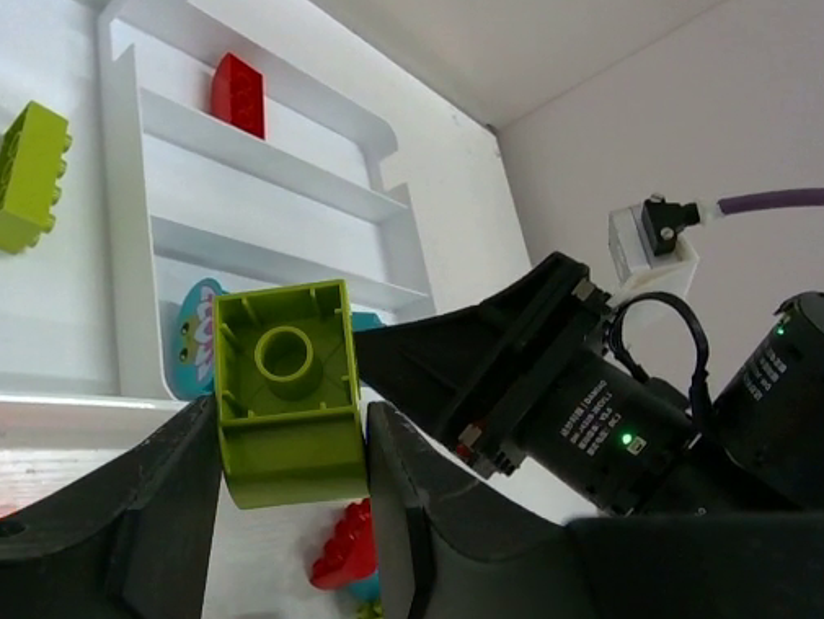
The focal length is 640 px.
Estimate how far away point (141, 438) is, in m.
0.32
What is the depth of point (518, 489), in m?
0.59
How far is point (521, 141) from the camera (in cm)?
87.1
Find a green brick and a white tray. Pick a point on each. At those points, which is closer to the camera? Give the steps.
Green brick: at (284, 355), depth ≈ 15.4 cm
White tray: at (44, 335), depth ≈ 29.7 cm
Comparison: 15.4 < 29.7
Closer to the camera: green brick
